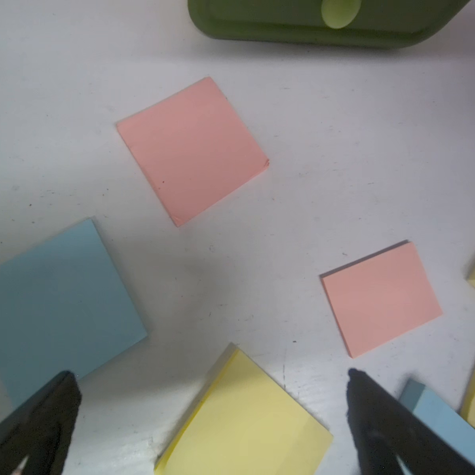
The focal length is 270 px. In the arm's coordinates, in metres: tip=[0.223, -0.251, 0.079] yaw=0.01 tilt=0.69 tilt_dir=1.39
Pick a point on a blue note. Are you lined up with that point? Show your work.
Blue note: at (57, 317)
Spot straight below the gripper: (201, 347)
Error right in the picture ≈ -0.084 m
Error up in the picture ≈ 0.019 m
Picture right, in the arm's axes = (cos(yaw), sin(yaw)) = (cos(0.01), sin(0.01)) = (1.000, 0.010)
Picture up, in the arm's axes = (-sin(yaw), cos(yaw)) = (-0.010, 1.000)
Move = error right × picture right + error up × picture up = -0.084 × (1.000, 0.010) + 0.019 × (-0.010, 1.000) = (-0.084, 0.018) m
New position = tip + move = (0.223, -0.251) + (-0.084, 0.018) = (0.139, -0.233) m
Distance to move = √((-0.084)² + 0.018²) = 0.086 m
Lined up (within 0.02 m)? 0.086 ≥ 0.02, so no
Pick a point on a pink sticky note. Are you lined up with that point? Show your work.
Pink sticky note: at (197, 152)
Spot straight below the gripper: (201, 347)
Error right in the picture ≈ -0.004 m
Error up in the picture ≈ 0.121 m
Picture right, in the arm's axes = (cos(yaw), sin(yaw)) = (cos(0.01), sin(0.01)) = (1.000, 0.010)
Picture up, in the arm's axes = (-sin(yaw), cos(yaw)) = (-0.010, 1.000)
Move = error right × picture right + error up × picture up = -0.004 × (1.000, 0.010) + 0.121 × (-0.010, 1.000) = (-0.005, 0.121) m
New position = tip + move = (0.223, -0.251) + (-0.005, 0.121) = (0.218, -0.130) m
Distance to move = √((-0.005)² + 0.121²) = 0.121 m
Lined up (within 0.02 m)? 0.121 ≥ 0.02, so no
